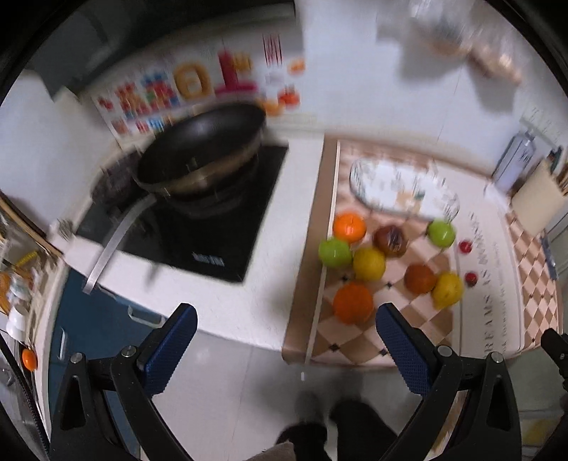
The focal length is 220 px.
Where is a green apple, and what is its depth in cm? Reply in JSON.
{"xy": [334, 251], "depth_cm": 34.2}
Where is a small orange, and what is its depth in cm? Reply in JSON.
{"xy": [354, 303], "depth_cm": 30.0}
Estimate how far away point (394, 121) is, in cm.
47.7
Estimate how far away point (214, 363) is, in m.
0.998
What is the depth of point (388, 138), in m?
0.518
